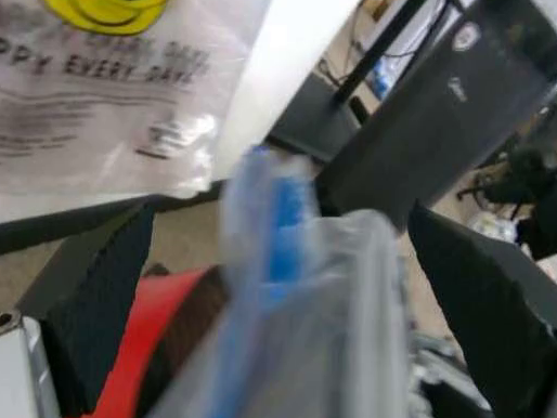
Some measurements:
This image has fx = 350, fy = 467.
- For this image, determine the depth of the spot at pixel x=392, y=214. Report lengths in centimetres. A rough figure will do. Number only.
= 83
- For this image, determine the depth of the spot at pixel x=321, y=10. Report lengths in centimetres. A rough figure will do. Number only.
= 59
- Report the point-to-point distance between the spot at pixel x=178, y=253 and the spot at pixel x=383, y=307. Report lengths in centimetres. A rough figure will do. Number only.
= 58
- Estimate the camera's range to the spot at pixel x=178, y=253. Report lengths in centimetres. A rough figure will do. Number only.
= 68
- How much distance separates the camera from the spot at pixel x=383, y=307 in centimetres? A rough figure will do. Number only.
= 16
